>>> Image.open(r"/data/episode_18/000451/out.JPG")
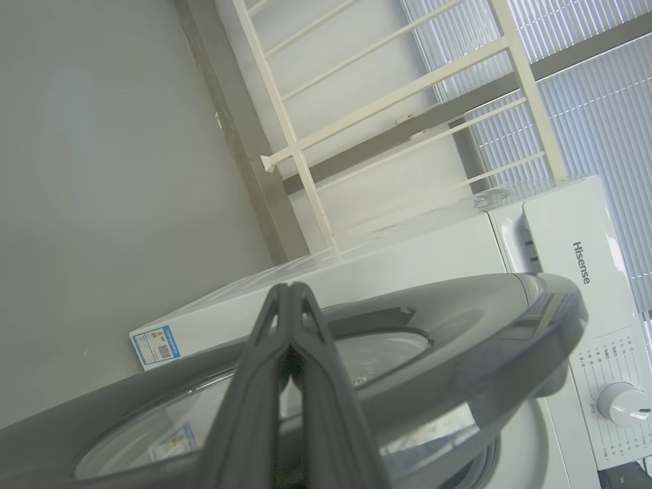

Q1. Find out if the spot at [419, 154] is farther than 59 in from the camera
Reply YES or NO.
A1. NO

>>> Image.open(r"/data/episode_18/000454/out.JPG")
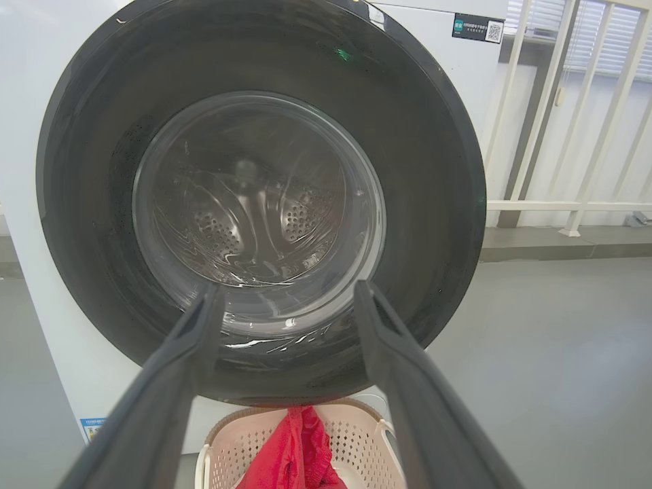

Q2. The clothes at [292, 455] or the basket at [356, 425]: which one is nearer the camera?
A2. the clothes

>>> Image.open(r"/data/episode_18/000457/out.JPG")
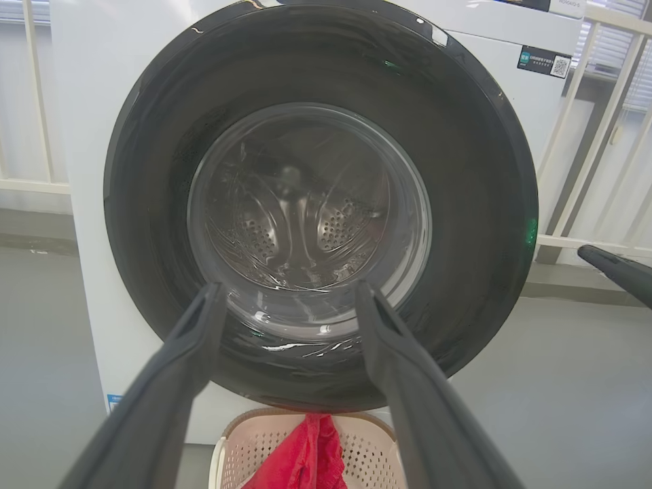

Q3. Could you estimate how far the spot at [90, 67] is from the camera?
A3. 12.9 in

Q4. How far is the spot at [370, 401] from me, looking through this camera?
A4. 17.7 in

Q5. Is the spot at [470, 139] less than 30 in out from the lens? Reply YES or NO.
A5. YES

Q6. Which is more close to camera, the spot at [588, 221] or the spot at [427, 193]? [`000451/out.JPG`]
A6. the spot at [588, 221]

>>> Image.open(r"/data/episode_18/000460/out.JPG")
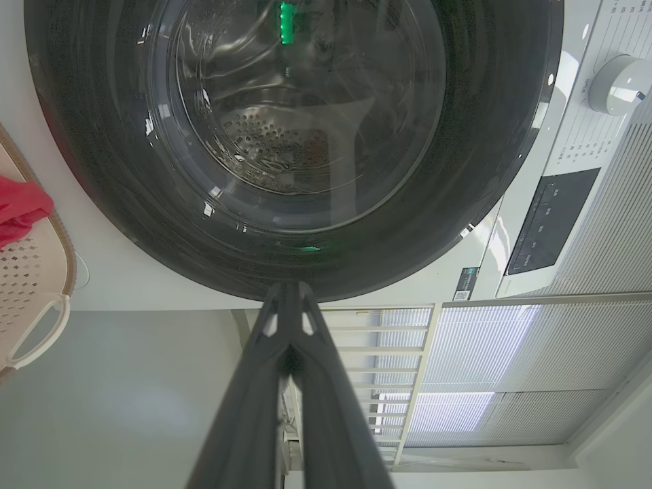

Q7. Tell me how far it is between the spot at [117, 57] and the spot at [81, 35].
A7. 1.2 in

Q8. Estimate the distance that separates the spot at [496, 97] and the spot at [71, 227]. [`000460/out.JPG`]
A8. 20.7 in

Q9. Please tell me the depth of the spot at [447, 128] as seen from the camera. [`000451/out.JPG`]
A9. 39.3 in

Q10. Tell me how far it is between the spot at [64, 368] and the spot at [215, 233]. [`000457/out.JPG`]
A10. 24.0 in

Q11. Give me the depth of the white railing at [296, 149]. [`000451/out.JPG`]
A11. 40.8 in

